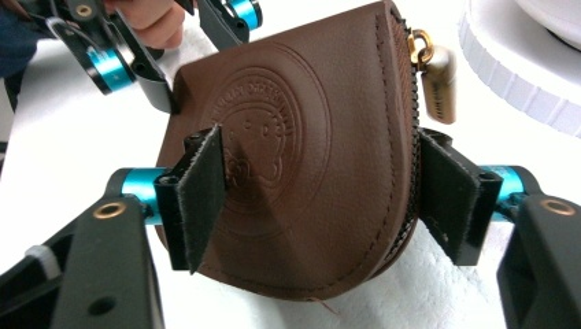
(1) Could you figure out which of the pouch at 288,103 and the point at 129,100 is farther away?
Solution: The point at 129,100.
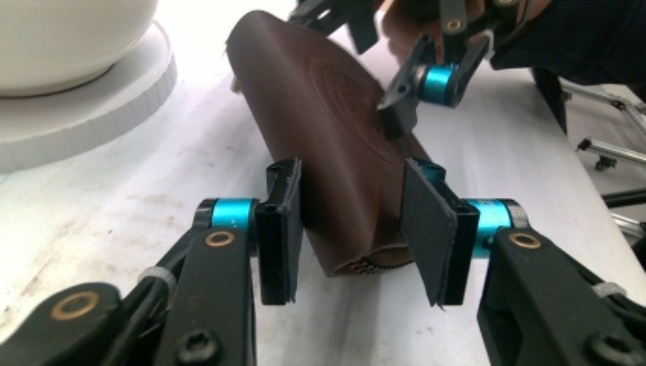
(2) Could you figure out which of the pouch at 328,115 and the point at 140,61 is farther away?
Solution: The point at 140,61.
